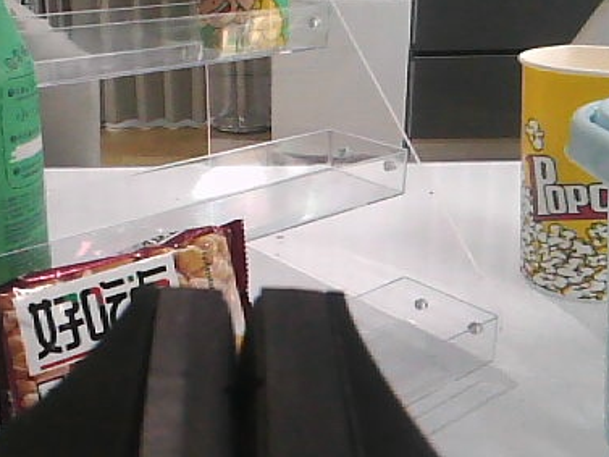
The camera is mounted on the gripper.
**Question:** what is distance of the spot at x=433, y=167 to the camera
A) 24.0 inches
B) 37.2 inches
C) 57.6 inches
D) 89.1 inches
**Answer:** B)

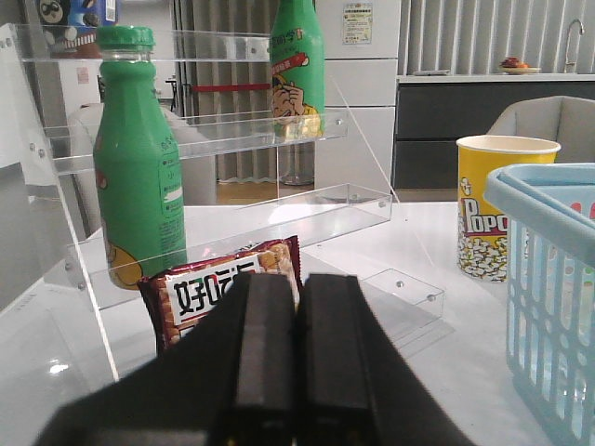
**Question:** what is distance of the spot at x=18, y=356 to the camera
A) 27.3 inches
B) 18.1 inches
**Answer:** B)

